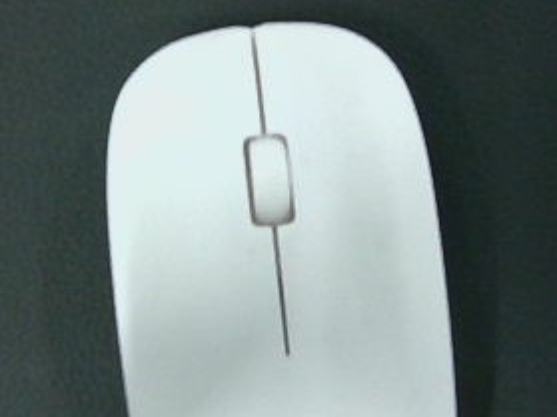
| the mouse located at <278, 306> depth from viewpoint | 16.1 cm |
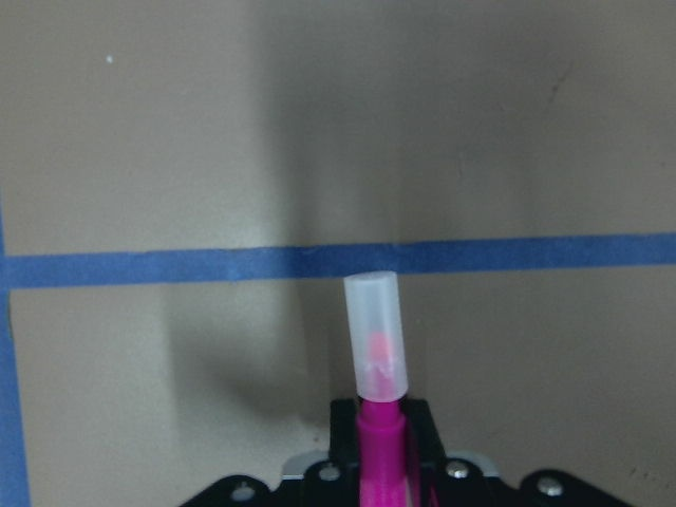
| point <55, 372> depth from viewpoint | 14.9 cm |
